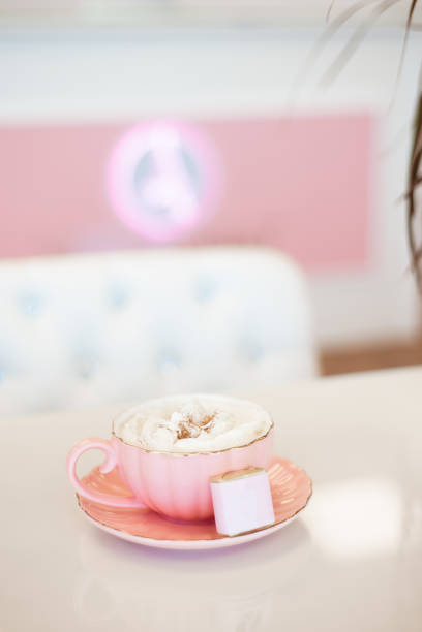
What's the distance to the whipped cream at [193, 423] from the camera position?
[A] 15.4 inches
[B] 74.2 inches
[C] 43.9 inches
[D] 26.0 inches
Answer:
D
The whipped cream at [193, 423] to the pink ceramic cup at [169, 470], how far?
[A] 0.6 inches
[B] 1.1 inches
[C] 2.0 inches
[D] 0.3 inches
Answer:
C
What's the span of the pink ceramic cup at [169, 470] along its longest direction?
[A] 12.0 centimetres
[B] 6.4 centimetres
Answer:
A
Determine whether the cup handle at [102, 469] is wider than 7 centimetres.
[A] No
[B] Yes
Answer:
A
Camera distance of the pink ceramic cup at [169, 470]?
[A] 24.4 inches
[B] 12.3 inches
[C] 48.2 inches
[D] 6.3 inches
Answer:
A
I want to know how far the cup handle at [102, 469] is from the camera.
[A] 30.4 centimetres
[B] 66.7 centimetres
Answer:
B
